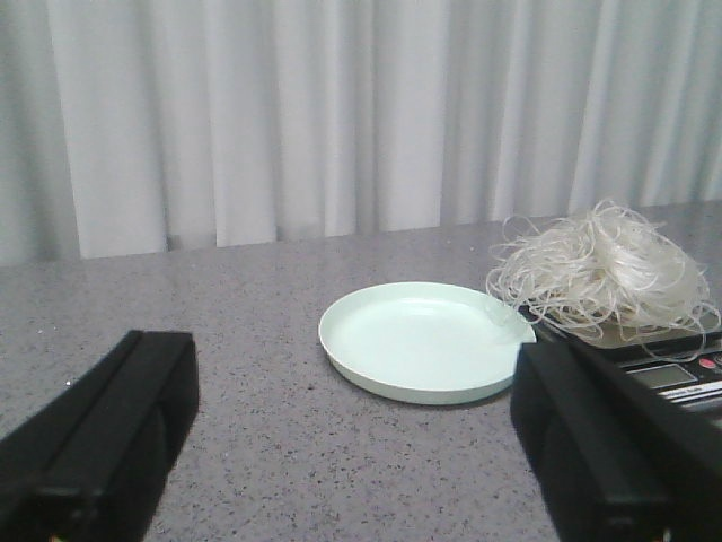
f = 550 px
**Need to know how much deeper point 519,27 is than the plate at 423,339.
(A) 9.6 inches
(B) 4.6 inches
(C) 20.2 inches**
A

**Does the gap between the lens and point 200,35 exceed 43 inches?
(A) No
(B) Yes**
A

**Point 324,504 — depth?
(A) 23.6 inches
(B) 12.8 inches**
B

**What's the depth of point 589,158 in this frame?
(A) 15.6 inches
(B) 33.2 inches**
B

